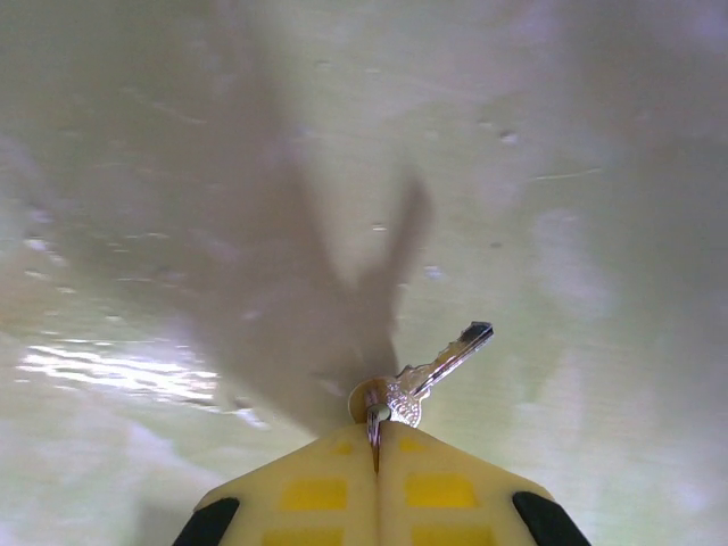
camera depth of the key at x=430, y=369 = 3.7 in
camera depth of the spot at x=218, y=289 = 3.6 in
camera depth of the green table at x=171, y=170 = 3.4 in
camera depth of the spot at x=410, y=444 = 3.2 in
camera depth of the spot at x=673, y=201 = 3.7 in
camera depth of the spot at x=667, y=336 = 3.9 in
